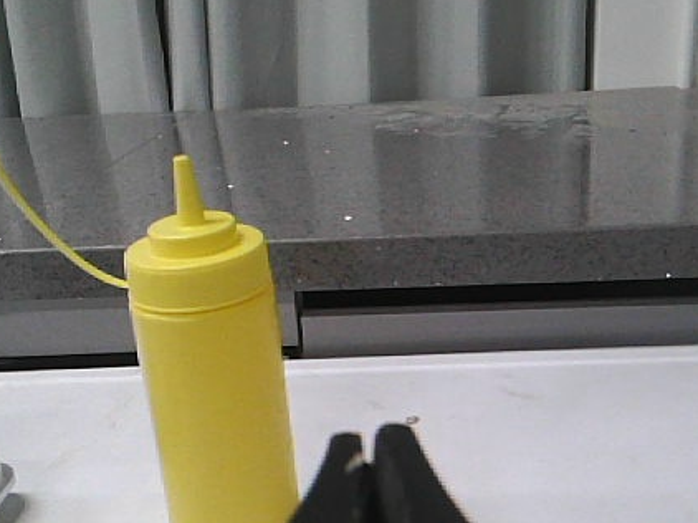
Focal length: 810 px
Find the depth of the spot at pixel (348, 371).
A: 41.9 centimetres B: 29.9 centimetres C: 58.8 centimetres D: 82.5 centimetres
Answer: C
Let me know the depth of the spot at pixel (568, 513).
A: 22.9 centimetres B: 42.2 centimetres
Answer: B
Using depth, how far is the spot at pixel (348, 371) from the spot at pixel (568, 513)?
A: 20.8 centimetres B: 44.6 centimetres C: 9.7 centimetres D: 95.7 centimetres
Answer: A
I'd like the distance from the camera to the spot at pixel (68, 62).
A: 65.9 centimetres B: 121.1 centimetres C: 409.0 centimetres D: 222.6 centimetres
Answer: B
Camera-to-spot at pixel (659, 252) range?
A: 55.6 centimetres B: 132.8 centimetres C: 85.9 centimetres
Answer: A
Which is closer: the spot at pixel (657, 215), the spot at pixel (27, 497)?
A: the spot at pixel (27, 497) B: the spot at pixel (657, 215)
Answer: A
